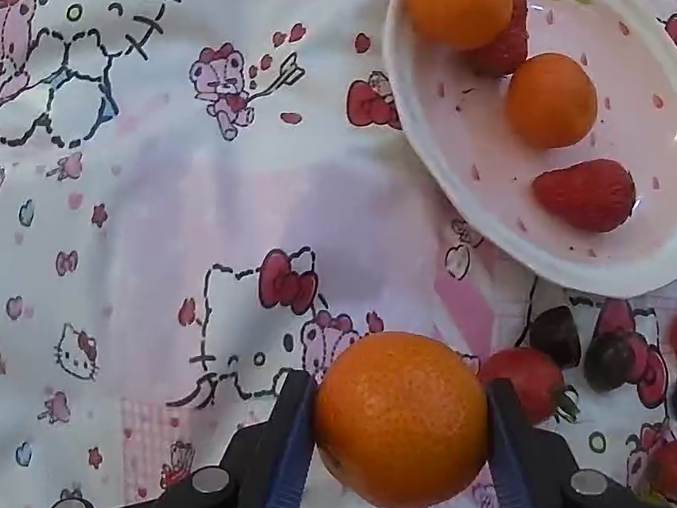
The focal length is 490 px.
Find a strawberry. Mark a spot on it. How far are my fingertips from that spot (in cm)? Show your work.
Where the fingertips would meet: pixel (396, 392), depth ≈ 13.1 cm
Strawberry: pixel (591, 197), depth ≈ 20.4 cm
Ahead = object depth − fingertip depth = 20.4 − 13.1 = 7.3 cm
Right of the fingertips ≈ 8.6 cm
Down from the fingertips ≈ -6.5 cm
Straight-line distance = √(ahead² + right² + down²) = √(7.3² + 8.6² + (-6.5)²) = 13.0 cm
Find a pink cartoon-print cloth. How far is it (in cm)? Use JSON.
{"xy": [100, 171], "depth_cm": 14.3}
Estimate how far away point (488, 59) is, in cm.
20.6
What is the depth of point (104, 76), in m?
0.161
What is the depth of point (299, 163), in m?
0.175
